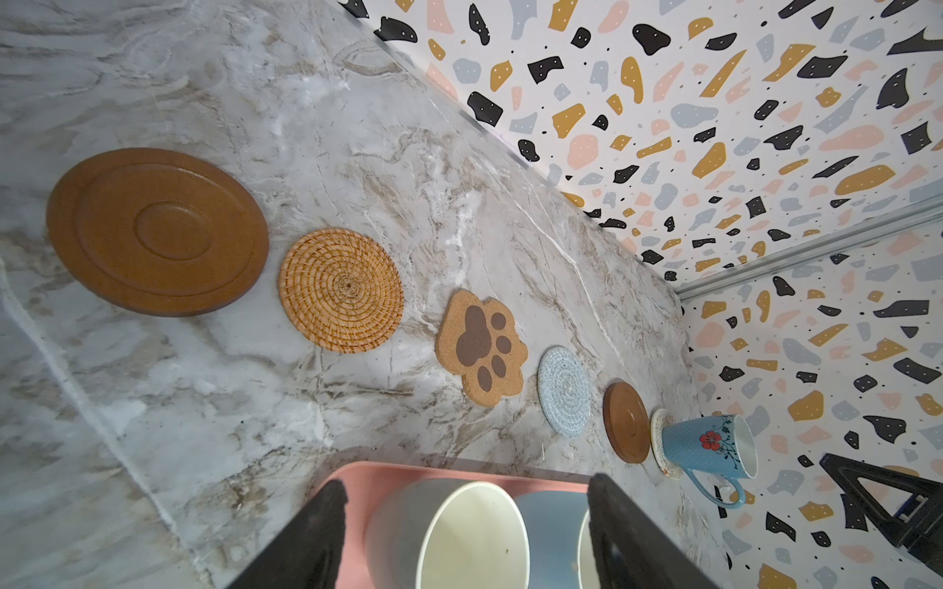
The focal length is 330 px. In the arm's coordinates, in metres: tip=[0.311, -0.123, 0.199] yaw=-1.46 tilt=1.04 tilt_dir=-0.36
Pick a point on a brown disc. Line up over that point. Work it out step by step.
Brown disc: at (158, 231)
Going straight down, the gripper lands at: (296, 481)
Offset right in the picture ~ -0.112 m
Offset up in the picture ~ 0.142 m
Picture right, in the arm's axes = (cos(yaw), sin(yaw)) = (cos(-1.46), sin(-1.46)) = (0.111, -0.994)
Picture up, in the arm's axes = (-sin(yaw), cos(yaw)) = (0.994, 0.111)
Move = offset right * picture right + offset up * picture up = -0.112 * (0.111, -0.994) + 0.142 * (0.994, 0.111) = (0.129, 0.127) m
Target = tip + move = (0.311, -0.123) + (0.129, 0.127) = (0.440, 0.004) m
Distance to move = sqrt(0.129**2 + 0.127**2) = 0.181 m
Lined up to begin with (within 0.02 m)? 0.181 >= 0.02, so no
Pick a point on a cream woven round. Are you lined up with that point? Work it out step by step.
Cream woven round: at (339, 277)
Going straight down, the gripper lands at: (296, 481)
Offset right in the picture ~ 0.004 m
Offset up in the picture ~ 0.148 m
Picture right, in the arm's axes = (cos(yaw), sin(yaw)) = (cos(-1.46), sin(-1.46)) = (0.111, -0.994)
Picture up, in the arm's axes = (-sin(yaw), cos(yaw)) = (0.994, 0.111)
Move = offset right * picture right + offset up * picture up = 0.004 * (0.111, -0.994) + 0.148 * (0.994, 0.111) = (0.148, 0.012) m
Target = tip + move = (0.311, -0.123) + (0.148, 0.012) = (0.459, -0.111) m
Distance to move = sqrt(0.148**2 + 0.012**2) = 0.148 m
Lined up (within 0.02 m)? 0.148 >= 0.02, so no
